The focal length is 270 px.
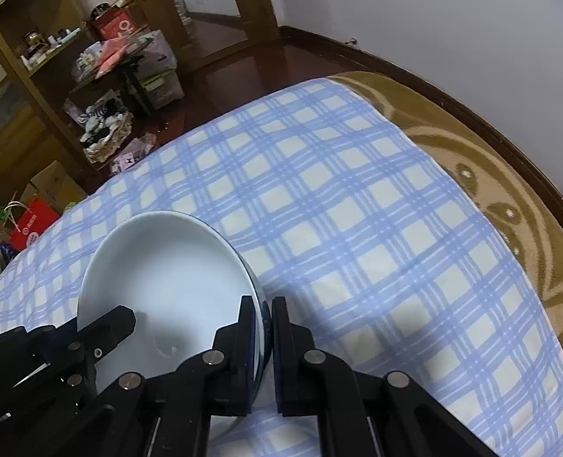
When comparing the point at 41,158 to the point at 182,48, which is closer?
the point at 41,158

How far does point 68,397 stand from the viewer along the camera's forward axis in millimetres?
61

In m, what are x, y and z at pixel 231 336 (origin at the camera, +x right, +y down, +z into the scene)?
(-0.018, 0.039, 0.090)

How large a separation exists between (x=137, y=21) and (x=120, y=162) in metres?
1.00

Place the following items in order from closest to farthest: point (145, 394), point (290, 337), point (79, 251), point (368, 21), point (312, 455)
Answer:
point (145, 394) < point (290, 337) < point (312, 455) < point (79, 251) < point (368, 21)

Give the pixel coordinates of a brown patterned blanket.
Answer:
(526, 189)

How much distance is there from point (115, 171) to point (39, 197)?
1.217 feet

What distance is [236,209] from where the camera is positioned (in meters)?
0.30

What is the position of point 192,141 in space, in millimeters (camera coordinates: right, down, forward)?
(-131, -132, 375)

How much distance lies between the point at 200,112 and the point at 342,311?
136.0 cm

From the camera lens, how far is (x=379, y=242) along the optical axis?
24.4cm

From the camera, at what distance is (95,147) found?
0.98 m

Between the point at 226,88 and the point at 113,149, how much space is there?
733mm

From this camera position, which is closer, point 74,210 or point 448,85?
point 74,210

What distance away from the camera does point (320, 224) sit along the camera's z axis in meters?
0.26

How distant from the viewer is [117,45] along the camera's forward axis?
73.4 cm

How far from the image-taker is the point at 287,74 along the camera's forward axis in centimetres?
138.9

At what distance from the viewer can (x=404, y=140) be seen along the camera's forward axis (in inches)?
12.04
